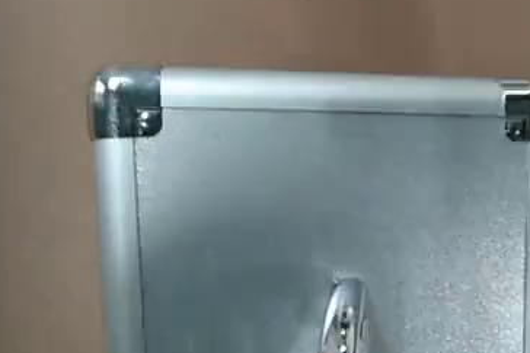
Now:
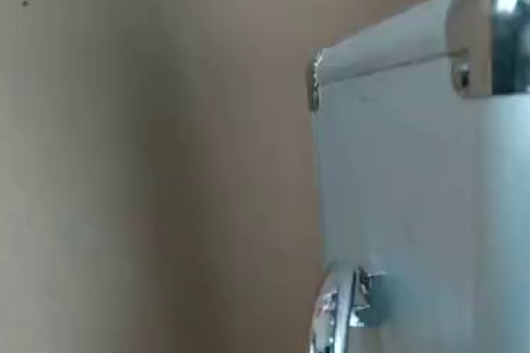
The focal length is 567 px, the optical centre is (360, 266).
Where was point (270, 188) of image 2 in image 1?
[19, 255]
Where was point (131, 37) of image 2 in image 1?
out of view
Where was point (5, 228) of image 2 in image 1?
out of view
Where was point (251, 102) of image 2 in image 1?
out of view
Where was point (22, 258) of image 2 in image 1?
out of view
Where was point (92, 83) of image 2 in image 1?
out of view
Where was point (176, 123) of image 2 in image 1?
out of view
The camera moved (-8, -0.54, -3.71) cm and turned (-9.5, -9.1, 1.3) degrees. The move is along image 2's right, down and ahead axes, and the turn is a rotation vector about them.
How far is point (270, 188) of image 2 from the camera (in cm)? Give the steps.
Same point in image 1: (19, 255)
Lens distortion: small
Without the rotation = (19, 255) rotated by (9.5, 9.1, -1.3) degrees = (127, 170)
Shift in x = 127 − 270 = -143 px
Pixels from centre = 127 − 360 = -233 px
Depth = (focal length × move right − pixels from centre × move ahead) / shift = (567 × (-8) − (-233) × (-3.71)) / (-143) = (-4536 − 864.43) / (-143) = -5400.43 / (-143) = 37.8 cm
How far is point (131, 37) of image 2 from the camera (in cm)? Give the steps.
Same point in image 1: out of view, so can't triangulate
Estimated depth ≈ 34.6 cm
